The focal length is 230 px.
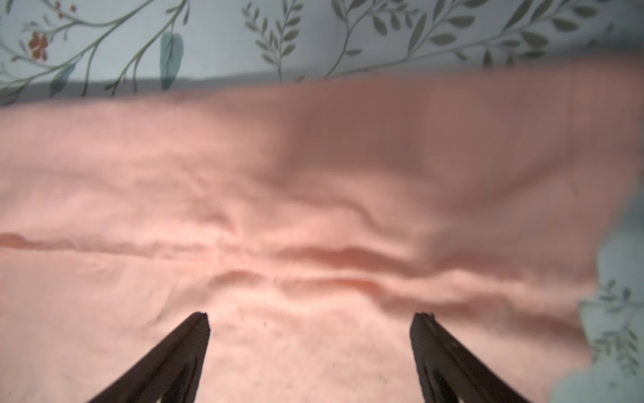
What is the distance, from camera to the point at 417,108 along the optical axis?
105 millimetres

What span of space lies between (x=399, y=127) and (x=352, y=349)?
121mm

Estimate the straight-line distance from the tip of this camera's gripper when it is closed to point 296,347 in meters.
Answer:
0.061

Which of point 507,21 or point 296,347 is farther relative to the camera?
point 296,347

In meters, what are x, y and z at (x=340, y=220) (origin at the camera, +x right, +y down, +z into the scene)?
(0.016, 0.012, 0.122)

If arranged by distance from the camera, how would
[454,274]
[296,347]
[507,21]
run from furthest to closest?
[296,347] → [454,274] → [507,21]

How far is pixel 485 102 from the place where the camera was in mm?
99

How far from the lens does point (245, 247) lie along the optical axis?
0.136 m

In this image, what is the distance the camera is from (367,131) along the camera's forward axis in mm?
111

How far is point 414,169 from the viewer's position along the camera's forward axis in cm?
11.0

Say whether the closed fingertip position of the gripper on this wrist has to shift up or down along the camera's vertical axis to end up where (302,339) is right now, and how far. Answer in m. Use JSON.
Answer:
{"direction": "down", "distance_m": 0.032}

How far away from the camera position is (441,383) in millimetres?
80

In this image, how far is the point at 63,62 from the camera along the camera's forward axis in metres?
0.136

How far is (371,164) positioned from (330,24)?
0.064 m

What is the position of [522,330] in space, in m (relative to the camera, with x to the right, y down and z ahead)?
(0.107, 0.064, 0.114)

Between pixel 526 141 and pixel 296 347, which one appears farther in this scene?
pixel 296 347

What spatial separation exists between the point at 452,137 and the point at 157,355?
0.136 metres

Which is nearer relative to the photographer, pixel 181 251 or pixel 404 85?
pixel 404 85

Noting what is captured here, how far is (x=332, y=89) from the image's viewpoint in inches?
4.35

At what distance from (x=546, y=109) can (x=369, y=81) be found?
0.075m

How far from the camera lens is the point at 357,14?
4.04 inches

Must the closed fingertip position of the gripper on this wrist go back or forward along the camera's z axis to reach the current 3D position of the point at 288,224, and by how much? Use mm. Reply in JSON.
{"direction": "forward", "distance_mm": 34}

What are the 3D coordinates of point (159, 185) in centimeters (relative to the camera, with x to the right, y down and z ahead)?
(-9.3, -0.6, 13.8)

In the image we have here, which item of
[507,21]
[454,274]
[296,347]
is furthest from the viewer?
[296,347]

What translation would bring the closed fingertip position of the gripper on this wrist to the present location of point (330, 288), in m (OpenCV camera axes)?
(0.012, -0.001, 0.036)

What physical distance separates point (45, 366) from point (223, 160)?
24.8 centimetres

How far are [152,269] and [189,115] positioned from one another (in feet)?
0.325
